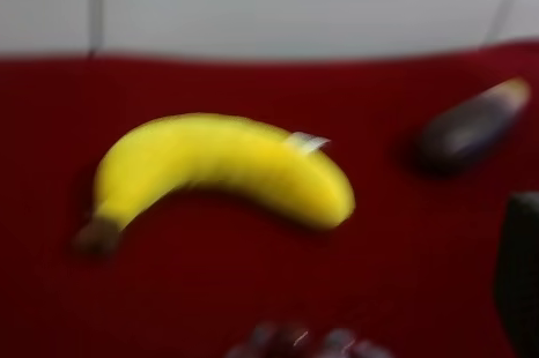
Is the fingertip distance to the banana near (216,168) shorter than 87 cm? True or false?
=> True
